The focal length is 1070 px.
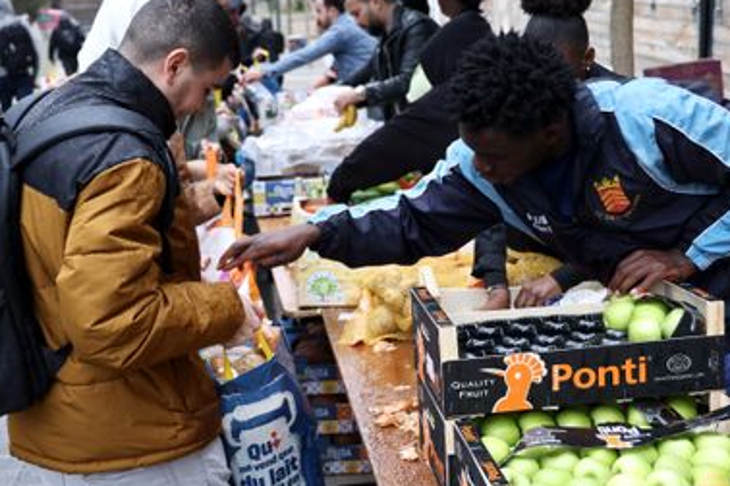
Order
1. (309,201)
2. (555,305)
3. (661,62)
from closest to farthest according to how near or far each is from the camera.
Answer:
(555,305)
(309,201)
(661,62)

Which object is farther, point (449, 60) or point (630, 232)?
point (449, 60)

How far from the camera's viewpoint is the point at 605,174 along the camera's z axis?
8.42 feet

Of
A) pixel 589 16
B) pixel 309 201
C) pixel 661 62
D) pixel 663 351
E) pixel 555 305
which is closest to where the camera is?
pixel 663 351

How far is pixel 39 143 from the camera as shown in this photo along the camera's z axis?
7.95 ft

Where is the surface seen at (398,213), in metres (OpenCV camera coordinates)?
(0.10, -0.09, 3.04)

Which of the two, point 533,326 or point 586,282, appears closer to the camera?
point 533,326

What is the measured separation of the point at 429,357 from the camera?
2.47 metres

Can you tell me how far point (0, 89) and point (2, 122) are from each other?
546 inches

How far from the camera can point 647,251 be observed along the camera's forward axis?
266cm

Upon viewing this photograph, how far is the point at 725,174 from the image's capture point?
2.54m

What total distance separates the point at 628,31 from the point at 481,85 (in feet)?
10.7

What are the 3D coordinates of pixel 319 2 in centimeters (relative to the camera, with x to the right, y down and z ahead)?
(-47, -249, 1106)

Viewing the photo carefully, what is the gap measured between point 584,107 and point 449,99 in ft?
1.06

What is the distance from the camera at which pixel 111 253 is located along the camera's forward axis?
91.1 inches

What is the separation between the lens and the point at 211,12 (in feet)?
8.77

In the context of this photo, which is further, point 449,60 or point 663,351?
point 449,60

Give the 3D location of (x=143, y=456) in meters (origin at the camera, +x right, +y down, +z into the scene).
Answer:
(-0.53, 0.51, 2.61)

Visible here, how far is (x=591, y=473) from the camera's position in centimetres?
213

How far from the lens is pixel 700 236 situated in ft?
8.51

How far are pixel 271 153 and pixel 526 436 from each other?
3.76 m

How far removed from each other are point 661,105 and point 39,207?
57.0 inches

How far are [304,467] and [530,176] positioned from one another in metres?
1.14
